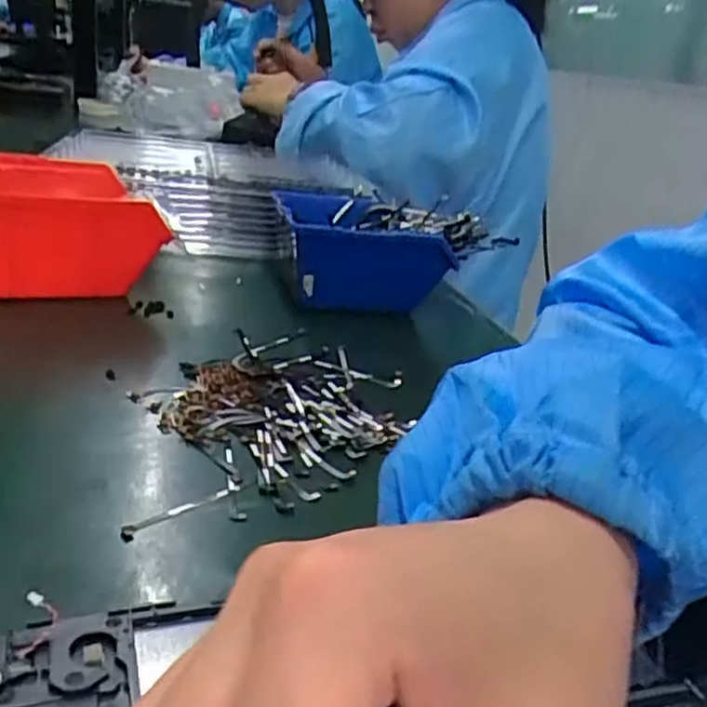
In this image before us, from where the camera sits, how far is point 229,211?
0.57 metres

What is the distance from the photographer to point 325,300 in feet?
1.62

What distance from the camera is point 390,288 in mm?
494

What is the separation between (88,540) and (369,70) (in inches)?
60.95

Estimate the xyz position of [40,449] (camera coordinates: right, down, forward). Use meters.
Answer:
(-0.129, 0.040, 0.298)

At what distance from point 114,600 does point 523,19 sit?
100.5 cm

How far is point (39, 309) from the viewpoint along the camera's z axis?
44.2 centimetres

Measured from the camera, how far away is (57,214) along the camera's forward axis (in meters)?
0.42

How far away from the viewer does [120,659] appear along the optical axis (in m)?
0.17

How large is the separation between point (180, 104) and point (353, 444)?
35.36 inches

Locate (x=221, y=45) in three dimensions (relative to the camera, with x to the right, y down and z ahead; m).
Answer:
(-0.319, -0.746, 1.749)

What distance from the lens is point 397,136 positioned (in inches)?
29.56

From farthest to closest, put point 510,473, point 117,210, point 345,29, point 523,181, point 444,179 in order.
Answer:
point 345,29 → point 523,181 → point 444,179 → point 117,210 → point 510,473

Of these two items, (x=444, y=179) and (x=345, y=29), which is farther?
(x=345, y=29)

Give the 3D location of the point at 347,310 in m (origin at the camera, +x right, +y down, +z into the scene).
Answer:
(-0.004, -0.030, 0.500)

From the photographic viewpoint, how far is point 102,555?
24.5 centimetres

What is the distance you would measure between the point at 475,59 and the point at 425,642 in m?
0.78

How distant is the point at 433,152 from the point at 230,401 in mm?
498

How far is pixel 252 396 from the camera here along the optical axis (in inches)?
14.37

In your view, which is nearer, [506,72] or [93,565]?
[93,565]

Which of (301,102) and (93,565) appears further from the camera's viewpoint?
(301,102)

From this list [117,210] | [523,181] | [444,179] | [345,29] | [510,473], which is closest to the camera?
[510,473]

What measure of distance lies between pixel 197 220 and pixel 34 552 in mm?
357
